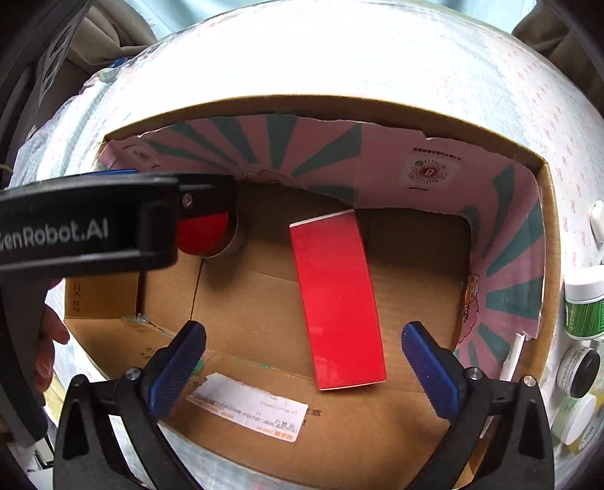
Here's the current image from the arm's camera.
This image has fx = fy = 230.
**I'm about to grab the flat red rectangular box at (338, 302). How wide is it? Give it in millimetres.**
40 mm

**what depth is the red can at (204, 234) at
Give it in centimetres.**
14.0 cm

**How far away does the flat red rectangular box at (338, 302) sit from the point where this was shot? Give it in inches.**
4.9 in

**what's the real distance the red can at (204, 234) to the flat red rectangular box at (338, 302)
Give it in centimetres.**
9.4 cm

